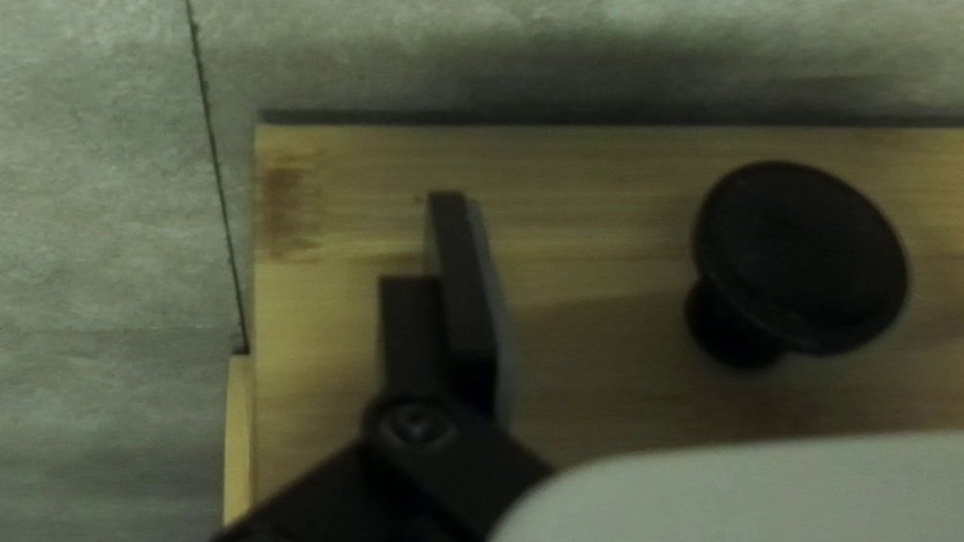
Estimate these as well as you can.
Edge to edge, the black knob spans 3 cm.
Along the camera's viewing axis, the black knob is 15 cm out.
